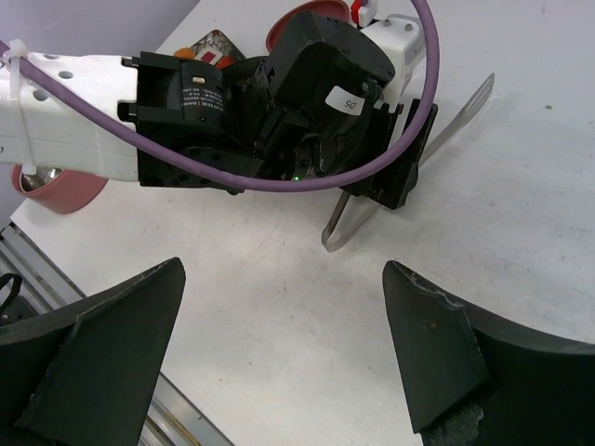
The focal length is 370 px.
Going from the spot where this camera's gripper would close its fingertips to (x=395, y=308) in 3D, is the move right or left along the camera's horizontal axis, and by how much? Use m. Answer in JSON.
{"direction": "right", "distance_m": 0.042}

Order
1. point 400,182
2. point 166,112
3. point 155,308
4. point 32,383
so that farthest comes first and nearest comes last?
point 400,182 > point 166,112 > point 155,308 > point 32,383

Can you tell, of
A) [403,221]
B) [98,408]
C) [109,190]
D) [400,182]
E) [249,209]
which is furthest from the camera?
[109,190]

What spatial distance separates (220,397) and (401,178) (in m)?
0.289

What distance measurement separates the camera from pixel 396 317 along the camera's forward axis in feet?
0.434

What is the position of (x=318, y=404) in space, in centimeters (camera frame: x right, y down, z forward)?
(2.0, 16.9, 34.7)

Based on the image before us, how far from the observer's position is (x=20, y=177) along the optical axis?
595mm

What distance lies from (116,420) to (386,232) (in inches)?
13.45

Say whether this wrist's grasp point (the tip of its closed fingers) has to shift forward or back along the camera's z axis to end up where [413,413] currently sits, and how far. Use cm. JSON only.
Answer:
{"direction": "back", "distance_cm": 3.5}

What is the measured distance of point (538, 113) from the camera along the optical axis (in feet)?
1.323

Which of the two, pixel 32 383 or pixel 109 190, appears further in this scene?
pixel 109 190

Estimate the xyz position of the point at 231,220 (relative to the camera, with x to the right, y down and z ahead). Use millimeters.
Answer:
(-88, -10, 483)

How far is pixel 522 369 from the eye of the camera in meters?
0.060

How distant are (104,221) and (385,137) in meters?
0.462

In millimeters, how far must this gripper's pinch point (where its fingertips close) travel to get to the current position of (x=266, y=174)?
132

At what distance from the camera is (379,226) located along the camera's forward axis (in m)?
0.408

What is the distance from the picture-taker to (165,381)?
1.364 ft

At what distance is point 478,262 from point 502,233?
0.128 feet

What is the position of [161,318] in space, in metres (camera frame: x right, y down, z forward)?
(-0.048, 0.031, 0.127)

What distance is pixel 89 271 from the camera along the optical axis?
531 mm

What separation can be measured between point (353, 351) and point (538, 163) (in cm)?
27.5

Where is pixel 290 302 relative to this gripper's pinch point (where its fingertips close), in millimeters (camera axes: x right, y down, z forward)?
(-2, 65, 254)

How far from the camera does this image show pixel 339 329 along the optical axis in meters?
0.372

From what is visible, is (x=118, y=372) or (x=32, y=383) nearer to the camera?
(x=32, y=383)

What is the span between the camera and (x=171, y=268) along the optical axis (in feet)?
0.454

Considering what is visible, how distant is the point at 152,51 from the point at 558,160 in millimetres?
789

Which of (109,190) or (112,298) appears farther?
(109,190)
